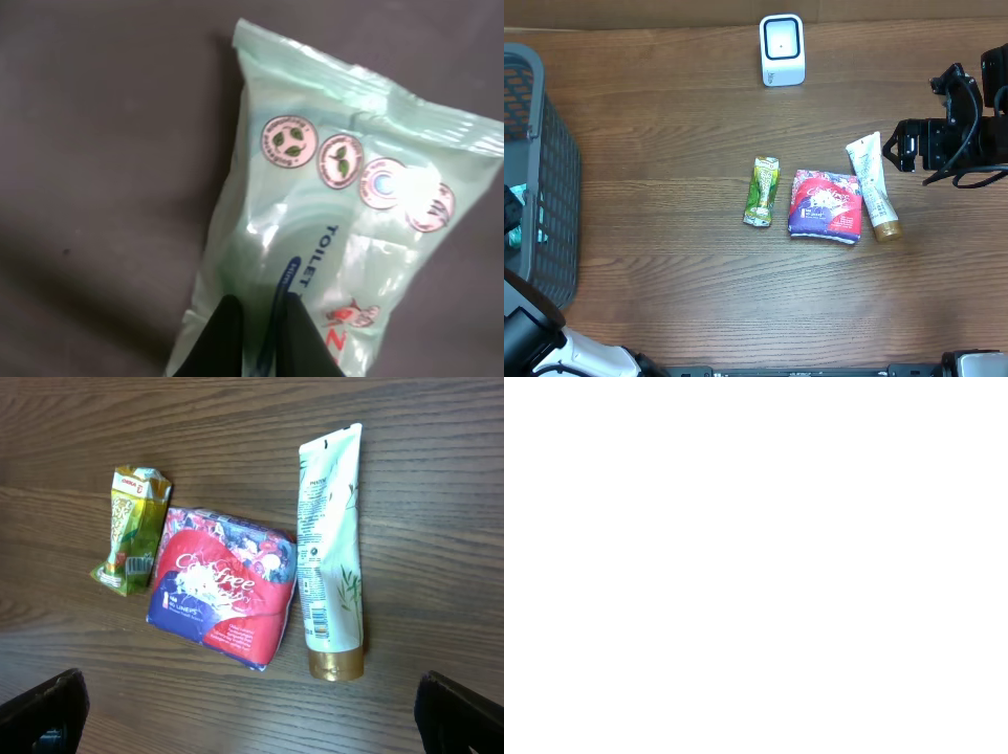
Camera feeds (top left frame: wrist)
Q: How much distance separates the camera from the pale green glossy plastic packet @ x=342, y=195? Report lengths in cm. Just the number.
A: 10.4
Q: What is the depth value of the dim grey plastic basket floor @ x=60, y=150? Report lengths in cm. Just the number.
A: 12.5
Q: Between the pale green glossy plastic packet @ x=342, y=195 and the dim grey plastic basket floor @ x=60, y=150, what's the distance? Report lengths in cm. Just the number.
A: 9.5
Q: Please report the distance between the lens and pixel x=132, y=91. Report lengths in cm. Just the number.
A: 12.3
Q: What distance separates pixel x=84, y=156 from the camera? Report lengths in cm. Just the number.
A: 12.6
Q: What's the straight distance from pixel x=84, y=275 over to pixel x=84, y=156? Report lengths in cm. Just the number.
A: 4.3
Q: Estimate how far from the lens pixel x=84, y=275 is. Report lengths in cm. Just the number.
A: 13.1
